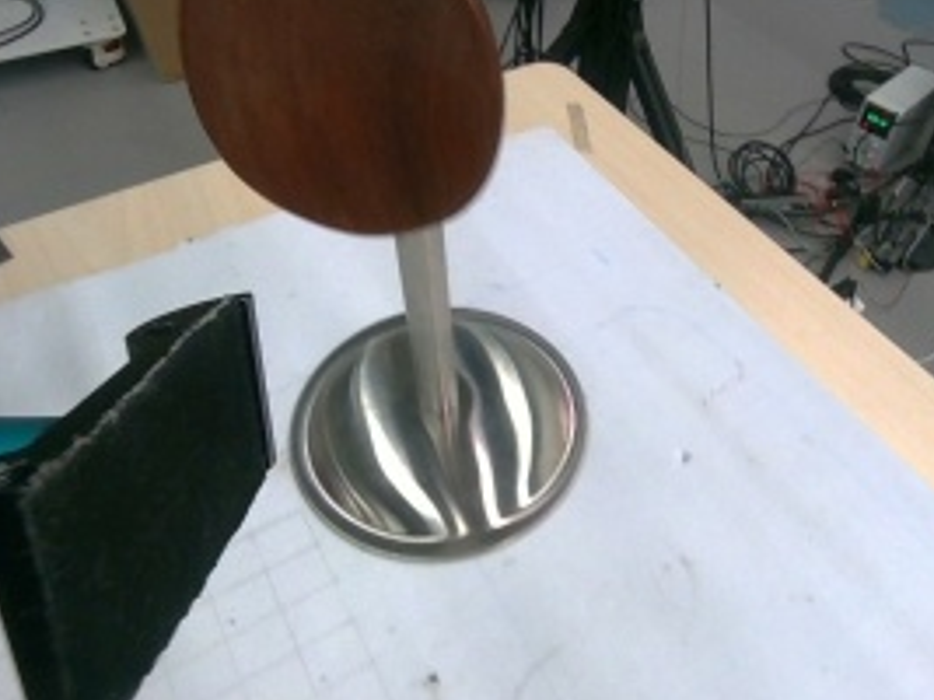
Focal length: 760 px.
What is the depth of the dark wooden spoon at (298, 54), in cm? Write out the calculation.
Physical size ≈ 7.0 cm
Edge pixels: (183, 54), (494, 54)
Size in the image = 494 - 183 = 311 px
Distance from the camera = focal length × physical size / size in the image = 760 × 7.0 / 311 = 17.1 cm
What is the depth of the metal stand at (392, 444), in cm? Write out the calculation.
Physical size ≈ 14.1 cm
Edge pixels: (320, 512), (520, 327)
Size in the image = √((520 - 320)² + (512 - 327)²) = 272 px
Distance from the camera = focal length × physical size / size in the image = 760 × 14.1 / 272 = 39.4 cm
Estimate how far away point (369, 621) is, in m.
0.317
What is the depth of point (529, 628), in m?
0.317
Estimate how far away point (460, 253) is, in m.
0.471
